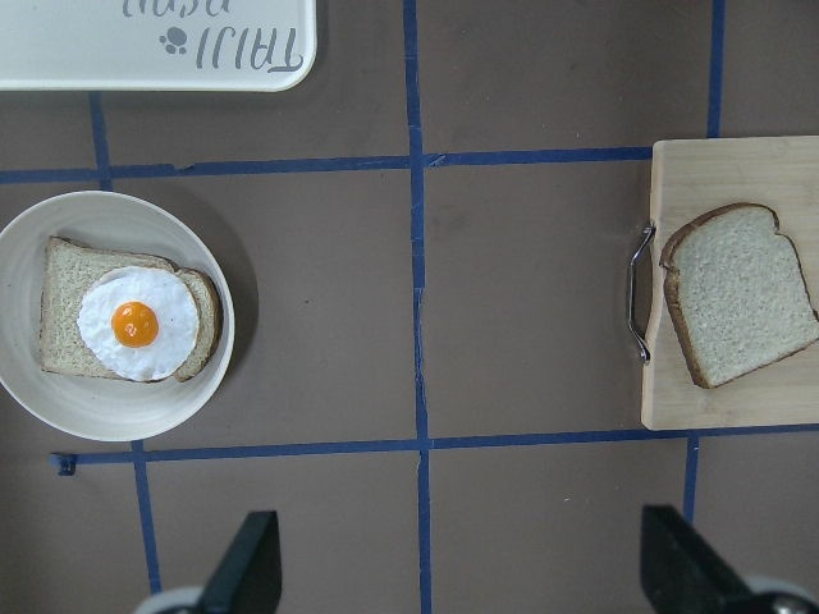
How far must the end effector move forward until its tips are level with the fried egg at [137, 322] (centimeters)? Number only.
30.2
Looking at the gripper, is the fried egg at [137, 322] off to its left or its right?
left
